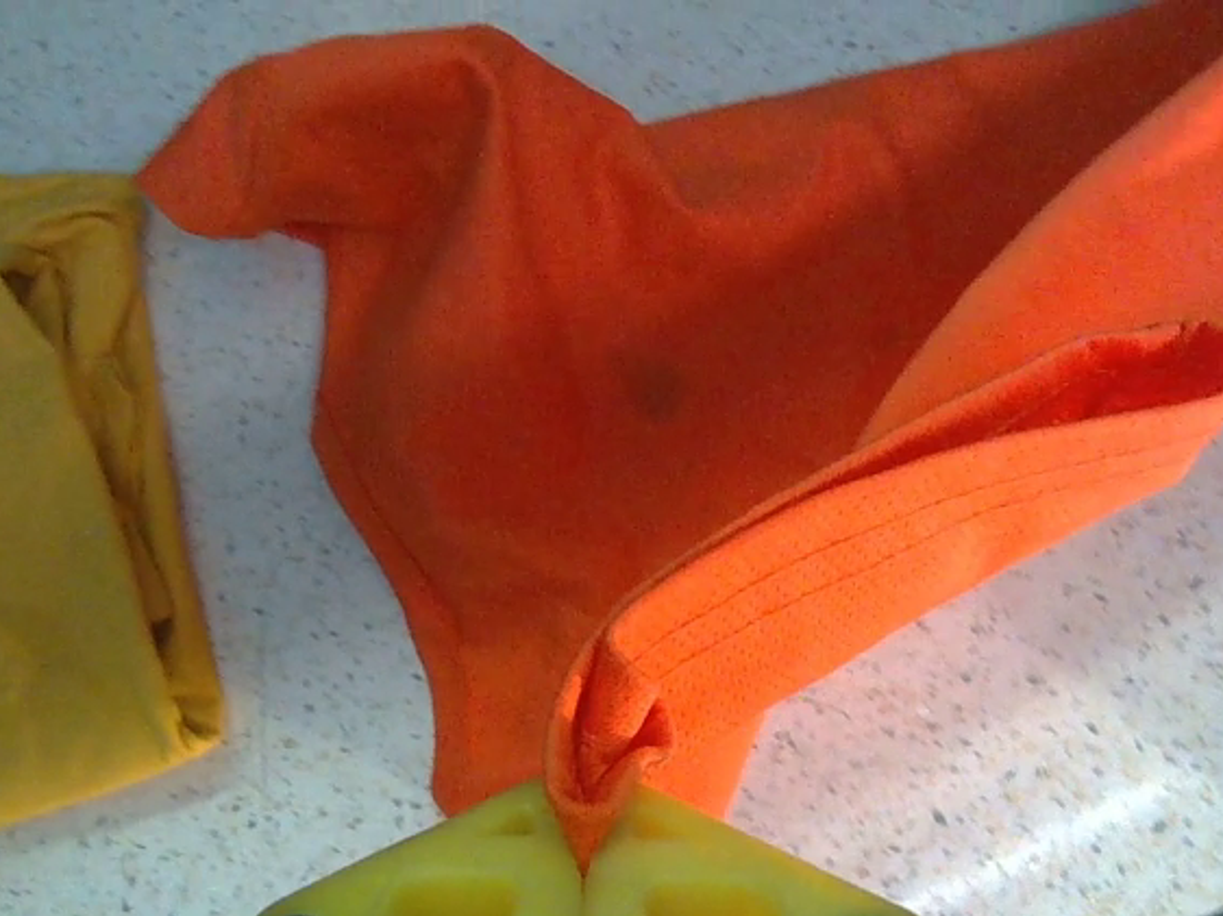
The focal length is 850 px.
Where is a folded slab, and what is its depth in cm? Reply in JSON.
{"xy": [7, 501], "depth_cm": 30.3}
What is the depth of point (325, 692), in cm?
30.8
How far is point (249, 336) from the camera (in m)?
0.33
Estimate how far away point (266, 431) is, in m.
0.33
